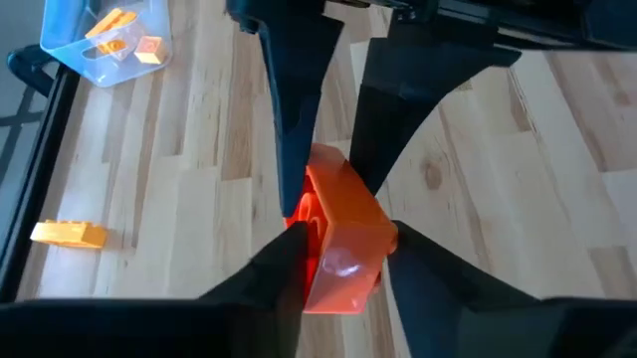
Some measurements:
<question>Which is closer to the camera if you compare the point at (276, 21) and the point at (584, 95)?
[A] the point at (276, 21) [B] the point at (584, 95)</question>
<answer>A</answer>
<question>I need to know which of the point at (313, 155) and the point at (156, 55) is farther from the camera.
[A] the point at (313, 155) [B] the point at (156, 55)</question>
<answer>B</answer>
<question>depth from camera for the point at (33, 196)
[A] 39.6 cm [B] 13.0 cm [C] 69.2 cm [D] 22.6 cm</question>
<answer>A</answer>
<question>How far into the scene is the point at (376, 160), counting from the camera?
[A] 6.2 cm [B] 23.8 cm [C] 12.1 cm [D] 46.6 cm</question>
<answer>C</answer>
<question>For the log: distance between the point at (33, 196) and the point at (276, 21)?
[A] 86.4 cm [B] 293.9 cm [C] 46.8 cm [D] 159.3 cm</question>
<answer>C</answer>
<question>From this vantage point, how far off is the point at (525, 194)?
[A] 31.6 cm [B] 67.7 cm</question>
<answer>A</answer>
